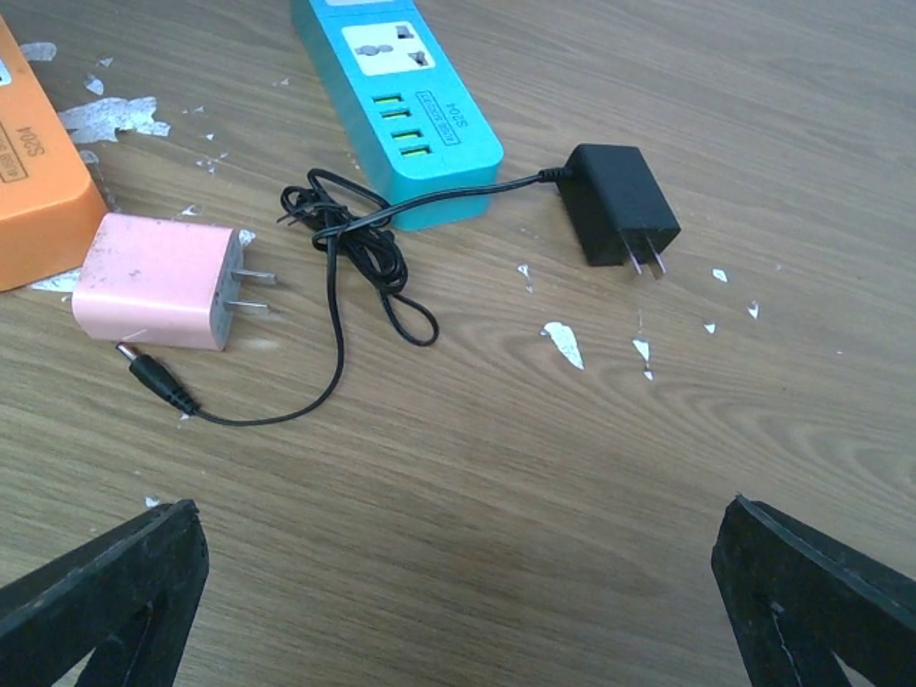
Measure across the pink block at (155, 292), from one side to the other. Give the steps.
Real span ≈ 4.2 cm
Edge pixels: (149, 344), (164, 220)
Span in the image = √((164 - 149)² + (344 - 220)²) = 125 px
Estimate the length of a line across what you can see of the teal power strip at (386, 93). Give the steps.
Real span ≈ 5.7 cm
Edge pixels: (337, 117), (451, 63)
Span in the image = √((451 - 337)² + (117 - 63)²) = 126 px
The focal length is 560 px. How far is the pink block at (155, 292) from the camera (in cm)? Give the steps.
Depth = focal length × real span / span in the image = 560 × 4.2 / 125 = 18.8 cm
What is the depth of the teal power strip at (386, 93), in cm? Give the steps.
Depth = focal length × real span / span in the image = 560 × 5.7 / 126 = 25.3 cm
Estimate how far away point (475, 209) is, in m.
0.248
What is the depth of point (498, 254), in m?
0.244
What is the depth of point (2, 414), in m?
0.177
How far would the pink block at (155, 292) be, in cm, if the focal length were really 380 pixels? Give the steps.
Depth = focal length × real span / span in the image = 380 × 4.2 / 125 = 12.8 cm
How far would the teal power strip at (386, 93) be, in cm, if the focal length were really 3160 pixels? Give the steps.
Depth = focal length × real span / span in the image = 3160 × 5.7 / 126 = 143.0 cm
